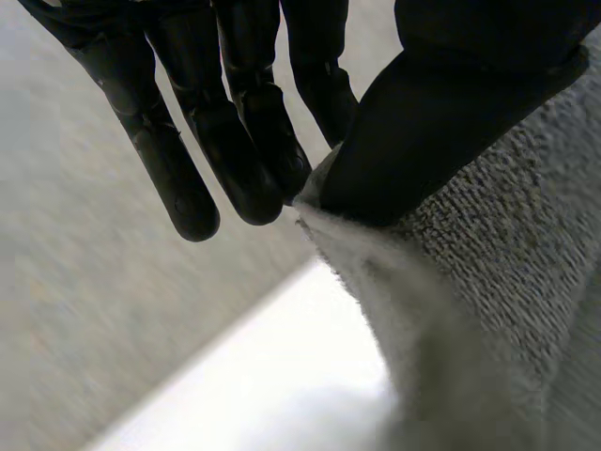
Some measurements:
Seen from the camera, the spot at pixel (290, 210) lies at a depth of 60 cm.
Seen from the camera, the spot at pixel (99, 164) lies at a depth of 48 cm.
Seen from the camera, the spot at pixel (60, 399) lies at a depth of 45 cm.
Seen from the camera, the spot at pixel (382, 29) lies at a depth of 70 cm.
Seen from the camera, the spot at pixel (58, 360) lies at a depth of 45 cm.
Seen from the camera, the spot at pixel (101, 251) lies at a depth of 47 cm.
